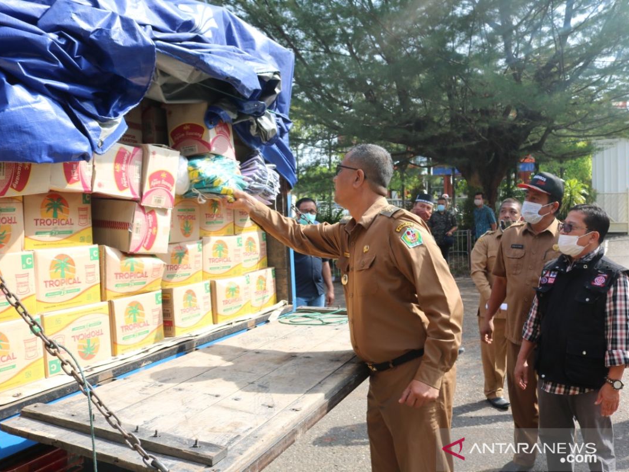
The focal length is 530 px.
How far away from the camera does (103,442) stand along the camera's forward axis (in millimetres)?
1962

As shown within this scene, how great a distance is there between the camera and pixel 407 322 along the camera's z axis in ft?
8.44

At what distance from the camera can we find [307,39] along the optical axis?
1020 centimetres

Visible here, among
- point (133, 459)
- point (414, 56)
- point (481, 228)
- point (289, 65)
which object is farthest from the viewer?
point (481, 228)

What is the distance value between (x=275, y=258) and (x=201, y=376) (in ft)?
4.79

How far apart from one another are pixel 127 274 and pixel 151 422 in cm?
99

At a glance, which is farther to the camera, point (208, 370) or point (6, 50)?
point (208, 370)

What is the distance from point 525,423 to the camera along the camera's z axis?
144 inches

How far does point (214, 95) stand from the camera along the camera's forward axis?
3.25m

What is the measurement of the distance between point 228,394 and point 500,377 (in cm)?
344

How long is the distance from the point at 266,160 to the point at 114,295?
5.07 feet

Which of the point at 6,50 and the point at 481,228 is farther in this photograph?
the point at 481,228

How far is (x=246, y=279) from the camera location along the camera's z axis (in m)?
3.62

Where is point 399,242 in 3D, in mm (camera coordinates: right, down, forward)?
(410, 33, 2513)

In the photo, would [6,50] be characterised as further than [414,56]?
No

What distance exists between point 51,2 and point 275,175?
178 cm

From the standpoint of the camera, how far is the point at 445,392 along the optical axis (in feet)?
8.62

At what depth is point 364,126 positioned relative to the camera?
10.4m

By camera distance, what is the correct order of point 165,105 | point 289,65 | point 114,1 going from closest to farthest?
point 114,1
point 165,105
point 289,65

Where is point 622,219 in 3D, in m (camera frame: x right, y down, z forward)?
(11.49, -0.60, 19.30)

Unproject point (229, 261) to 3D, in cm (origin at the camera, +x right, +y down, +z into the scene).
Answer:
(-56, 17, 349)

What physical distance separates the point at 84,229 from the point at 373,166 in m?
1.53

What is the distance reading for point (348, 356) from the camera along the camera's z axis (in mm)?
2972
